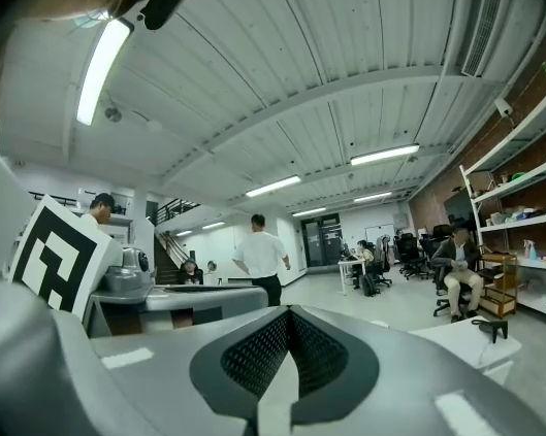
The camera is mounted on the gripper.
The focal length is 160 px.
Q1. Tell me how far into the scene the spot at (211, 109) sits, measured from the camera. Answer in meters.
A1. 1.681

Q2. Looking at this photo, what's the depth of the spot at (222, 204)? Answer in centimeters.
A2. 444.3

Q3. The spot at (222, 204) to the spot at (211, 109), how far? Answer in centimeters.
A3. 298.8

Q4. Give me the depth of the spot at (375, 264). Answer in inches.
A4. 118.1

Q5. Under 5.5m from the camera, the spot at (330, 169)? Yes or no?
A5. Yes.

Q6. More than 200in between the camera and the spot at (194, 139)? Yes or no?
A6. No.

